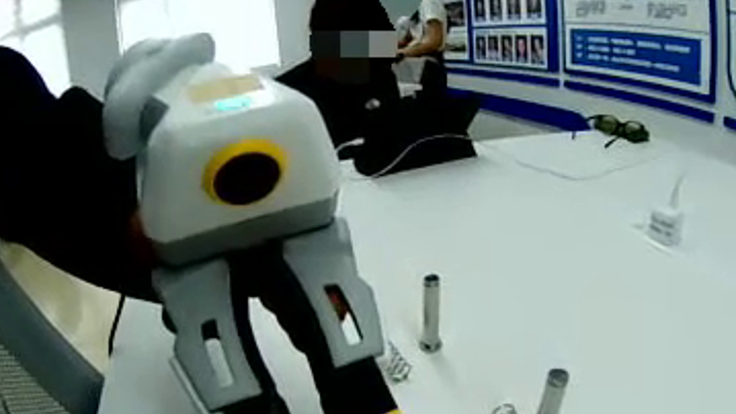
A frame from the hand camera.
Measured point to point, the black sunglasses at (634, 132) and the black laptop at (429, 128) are 55 centimetres apart.
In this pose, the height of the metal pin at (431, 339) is 5 centimetres.
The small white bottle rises 4 centimetres from the tabletop.
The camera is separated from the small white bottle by 39 centimetres.
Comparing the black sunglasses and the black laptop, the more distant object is the black sunglasses.
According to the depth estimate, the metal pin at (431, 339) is 30 centimetres from the camera.
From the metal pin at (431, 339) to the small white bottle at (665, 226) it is 32 centimetres.
